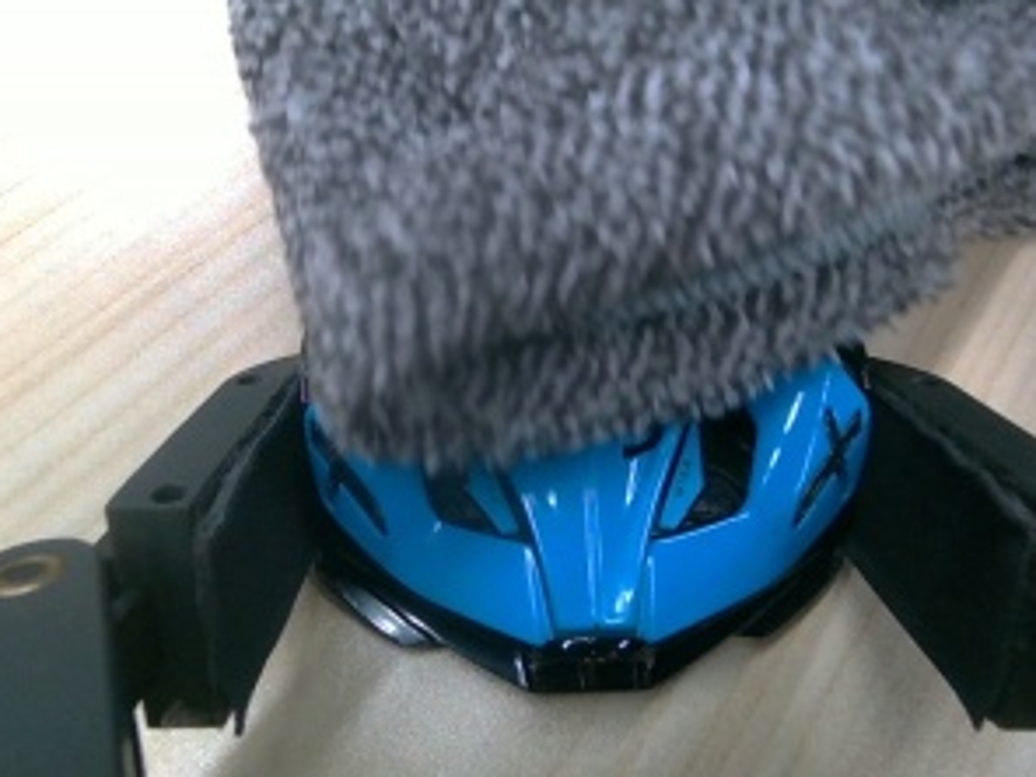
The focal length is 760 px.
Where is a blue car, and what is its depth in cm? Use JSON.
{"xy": [575, 565], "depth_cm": 7.4}
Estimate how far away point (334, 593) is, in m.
0.094
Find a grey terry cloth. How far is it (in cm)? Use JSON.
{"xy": [645, 155], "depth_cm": 6.6}
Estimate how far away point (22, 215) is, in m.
0.131
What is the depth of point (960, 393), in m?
0.079
